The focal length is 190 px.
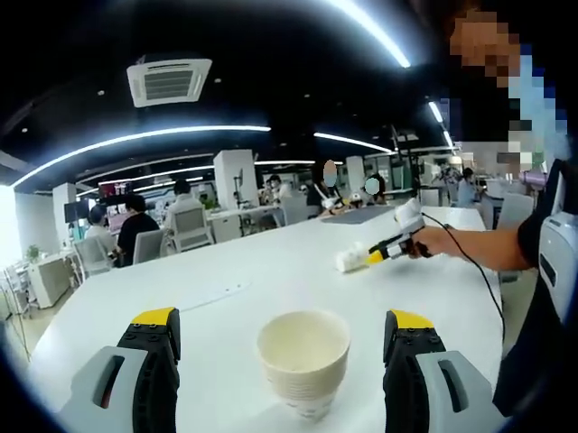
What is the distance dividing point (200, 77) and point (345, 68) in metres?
1.97

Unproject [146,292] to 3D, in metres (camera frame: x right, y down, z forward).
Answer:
(-0.452, 0.217, 0.473)

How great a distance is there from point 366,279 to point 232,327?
33.5cm

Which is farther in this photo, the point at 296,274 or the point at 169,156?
the point at 169,156

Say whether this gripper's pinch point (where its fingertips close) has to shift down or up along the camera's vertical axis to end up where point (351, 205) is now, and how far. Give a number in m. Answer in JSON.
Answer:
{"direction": "up", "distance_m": 0.233}

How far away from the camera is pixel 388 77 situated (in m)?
2.00

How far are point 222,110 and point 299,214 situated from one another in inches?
99.86

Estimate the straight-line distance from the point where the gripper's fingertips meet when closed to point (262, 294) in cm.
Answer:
34.9

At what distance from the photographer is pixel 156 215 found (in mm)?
5147

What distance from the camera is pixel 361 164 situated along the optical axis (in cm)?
511.6

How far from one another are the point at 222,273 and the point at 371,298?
46.4 centimetres

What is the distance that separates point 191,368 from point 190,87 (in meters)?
2.70

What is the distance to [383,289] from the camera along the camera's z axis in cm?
37.8

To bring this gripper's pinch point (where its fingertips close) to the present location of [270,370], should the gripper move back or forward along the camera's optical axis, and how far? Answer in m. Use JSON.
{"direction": "back", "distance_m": 0.020}

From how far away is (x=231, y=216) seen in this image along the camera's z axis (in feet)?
9.76

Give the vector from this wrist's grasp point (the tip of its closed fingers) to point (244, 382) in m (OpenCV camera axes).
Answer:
(-0.055, 0.165, 0.070)

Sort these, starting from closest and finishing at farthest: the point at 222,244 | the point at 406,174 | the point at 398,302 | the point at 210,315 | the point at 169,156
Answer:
1. the point at 398,302
2. the point at 210,315
3. the point at 222,244
4. the point at 406,174
5. the point at 169,156

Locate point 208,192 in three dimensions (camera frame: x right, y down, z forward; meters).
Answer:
(-2.617, -1.116, 6.004)

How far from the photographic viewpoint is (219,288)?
49.8 centimetres

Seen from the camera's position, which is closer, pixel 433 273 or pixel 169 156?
pixel 433 273

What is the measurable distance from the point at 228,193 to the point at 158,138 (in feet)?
9.07

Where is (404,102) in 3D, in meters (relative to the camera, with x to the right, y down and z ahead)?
(2.405, -2.516, 2.733)

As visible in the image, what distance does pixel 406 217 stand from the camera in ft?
1.32

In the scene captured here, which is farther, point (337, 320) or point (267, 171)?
point (267, 171)

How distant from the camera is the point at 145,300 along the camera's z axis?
420 millimetres

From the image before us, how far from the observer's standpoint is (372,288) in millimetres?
396

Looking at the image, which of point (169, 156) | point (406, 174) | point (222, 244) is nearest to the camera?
point (222, 244)
